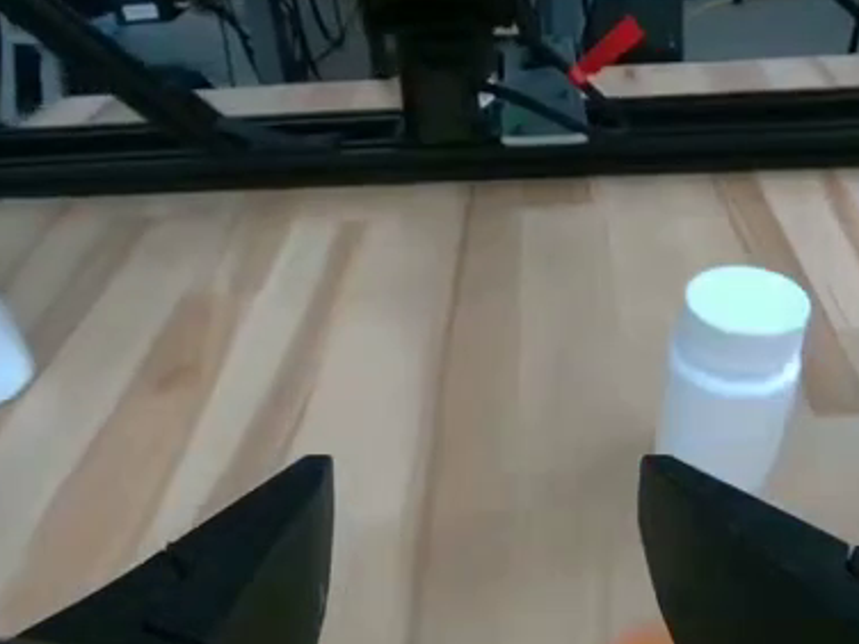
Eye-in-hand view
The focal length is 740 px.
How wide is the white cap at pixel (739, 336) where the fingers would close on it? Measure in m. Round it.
0.03 m.
